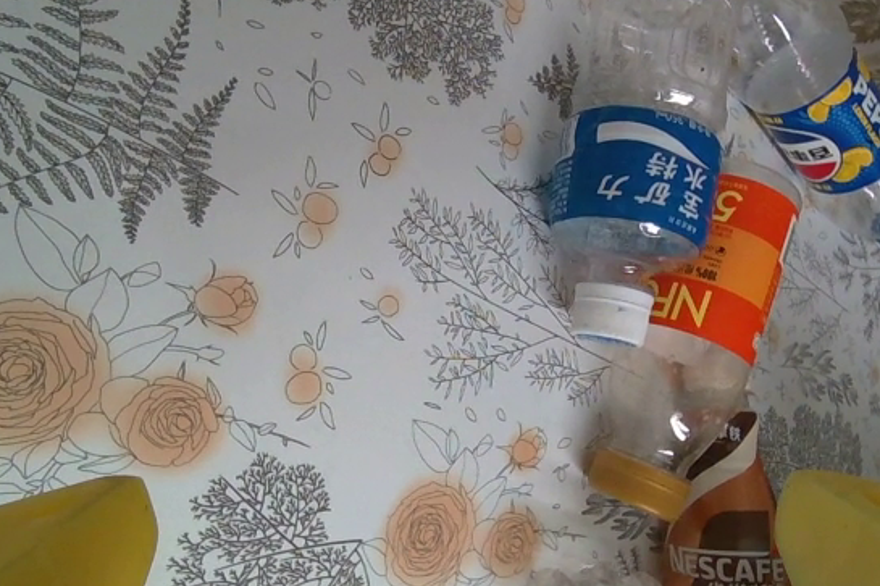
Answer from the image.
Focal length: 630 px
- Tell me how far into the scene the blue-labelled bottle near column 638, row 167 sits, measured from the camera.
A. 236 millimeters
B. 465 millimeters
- A
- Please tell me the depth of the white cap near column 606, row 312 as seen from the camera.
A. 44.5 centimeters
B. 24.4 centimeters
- B
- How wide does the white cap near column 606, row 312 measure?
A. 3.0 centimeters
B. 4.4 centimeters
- A
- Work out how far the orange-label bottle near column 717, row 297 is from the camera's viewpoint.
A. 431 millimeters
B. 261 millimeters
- B
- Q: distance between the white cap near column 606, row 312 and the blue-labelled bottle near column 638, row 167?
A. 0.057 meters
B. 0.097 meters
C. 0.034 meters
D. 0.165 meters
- A
